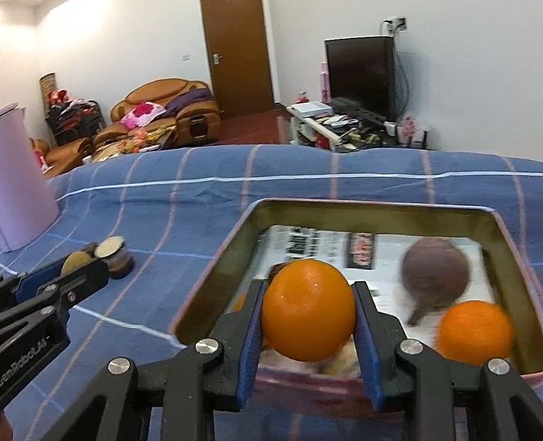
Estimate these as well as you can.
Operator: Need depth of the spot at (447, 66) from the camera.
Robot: 101 centimetres
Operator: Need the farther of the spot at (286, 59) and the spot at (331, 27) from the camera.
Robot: The spot at (286, 59)
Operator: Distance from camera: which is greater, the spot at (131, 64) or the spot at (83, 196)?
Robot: The spot at (131, 64)
